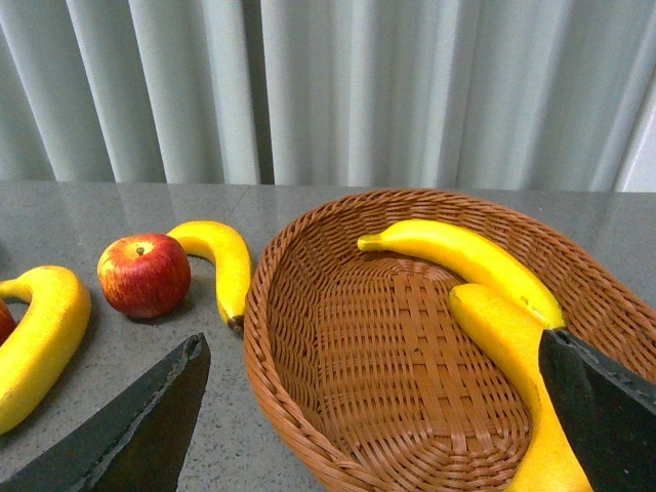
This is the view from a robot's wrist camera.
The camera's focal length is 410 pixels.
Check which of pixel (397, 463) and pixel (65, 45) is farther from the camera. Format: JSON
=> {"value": "pixel (65, 45)"}
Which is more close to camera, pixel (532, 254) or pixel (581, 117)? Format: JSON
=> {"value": "pixel (532, 254)"}
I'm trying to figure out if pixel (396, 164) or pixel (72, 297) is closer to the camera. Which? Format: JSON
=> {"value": "pixel (72, 297)"}
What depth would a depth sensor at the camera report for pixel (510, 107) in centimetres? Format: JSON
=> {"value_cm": 58.9}
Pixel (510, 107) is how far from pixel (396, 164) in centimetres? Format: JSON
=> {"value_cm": 18.4}
